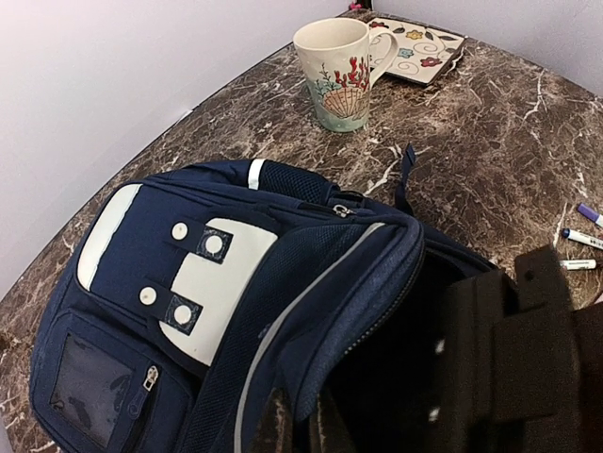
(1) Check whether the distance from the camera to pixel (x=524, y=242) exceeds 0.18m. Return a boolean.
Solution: true
